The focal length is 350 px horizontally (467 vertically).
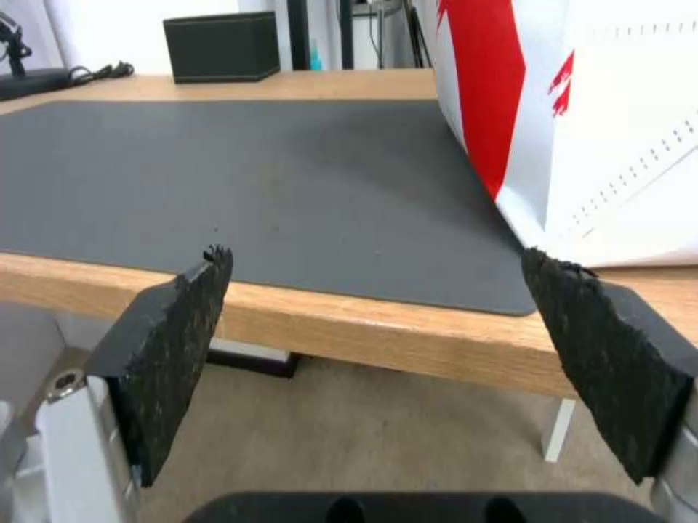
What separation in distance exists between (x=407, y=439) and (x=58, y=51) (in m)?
1.284

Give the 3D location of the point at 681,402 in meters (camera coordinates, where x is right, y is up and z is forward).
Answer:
(0.070, -0.022, 0.075)

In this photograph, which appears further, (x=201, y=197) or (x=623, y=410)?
(x=201, y=197)

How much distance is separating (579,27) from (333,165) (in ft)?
0.780

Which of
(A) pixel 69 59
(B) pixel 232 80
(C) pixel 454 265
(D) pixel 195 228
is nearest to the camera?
(C) pixel 454 265

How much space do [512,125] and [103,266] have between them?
30.4 cm

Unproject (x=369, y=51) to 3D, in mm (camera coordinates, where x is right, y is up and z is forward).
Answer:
(98, 831, 1846)

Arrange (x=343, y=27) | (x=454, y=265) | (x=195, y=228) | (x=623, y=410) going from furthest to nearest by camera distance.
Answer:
1. (x=343, y=27)
2. (x=195, y=228)
3. (x=454, y=265)
4. (x=623, y=410)

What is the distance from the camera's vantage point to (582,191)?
21.1 cm

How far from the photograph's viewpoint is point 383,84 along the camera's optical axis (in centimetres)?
64.5

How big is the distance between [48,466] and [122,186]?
371mm

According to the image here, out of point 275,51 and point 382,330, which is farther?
point 275,51

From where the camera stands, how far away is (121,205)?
0.339 metres

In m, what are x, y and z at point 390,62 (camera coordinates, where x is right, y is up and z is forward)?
(0.240, 0.924, 2.166)

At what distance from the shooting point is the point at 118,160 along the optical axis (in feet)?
1.392

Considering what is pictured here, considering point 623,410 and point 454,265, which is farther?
point 454,265

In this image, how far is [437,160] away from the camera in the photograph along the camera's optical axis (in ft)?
1.217

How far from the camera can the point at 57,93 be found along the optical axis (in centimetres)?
77.1

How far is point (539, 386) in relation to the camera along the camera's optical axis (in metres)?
0.208

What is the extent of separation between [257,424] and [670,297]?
45.74 inches

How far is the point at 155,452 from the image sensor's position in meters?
0.082

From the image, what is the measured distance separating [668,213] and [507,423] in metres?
1.047

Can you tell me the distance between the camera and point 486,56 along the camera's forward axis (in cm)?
22.2
